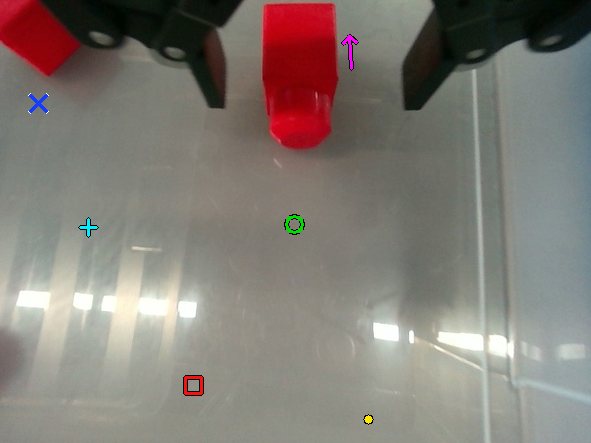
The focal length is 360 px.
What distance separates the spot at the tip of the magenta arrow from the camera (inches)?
about 7.4 inches
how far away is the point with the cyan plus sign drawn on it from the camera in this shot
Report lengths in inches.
about 6.5 inches
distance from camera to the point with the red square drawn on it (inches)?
about 5.9 inches
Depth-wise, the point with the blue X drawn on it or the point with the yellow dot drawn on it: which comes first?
the point with the yellow dot drawn on it
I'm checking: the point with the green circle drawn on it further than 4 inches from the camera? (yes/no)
yes
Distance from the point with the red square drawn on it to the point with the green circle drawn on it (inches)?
about 3.2 inches
